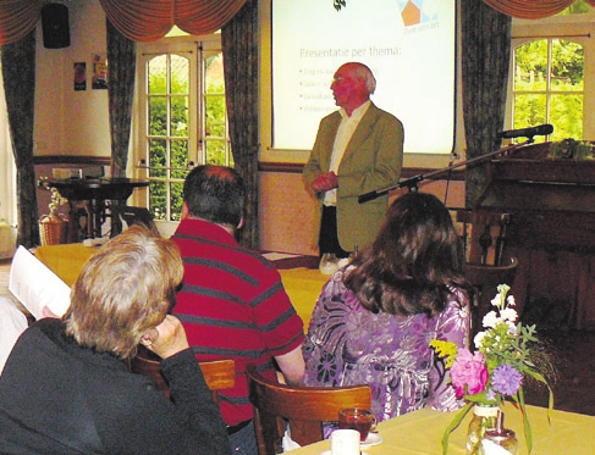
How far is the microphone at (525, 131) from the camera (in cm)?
552.3
